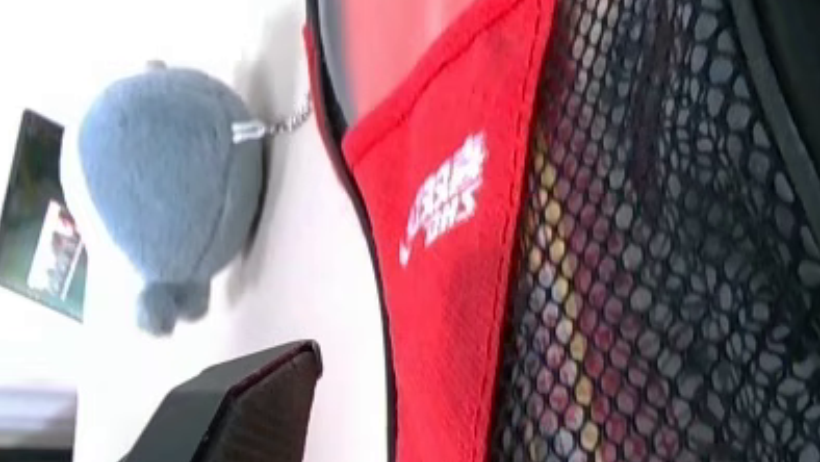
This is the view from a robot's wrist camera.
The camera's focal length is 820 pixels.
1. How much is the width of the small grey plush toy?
69 millimeters.
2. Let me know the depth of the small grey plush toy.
323 millimeters.
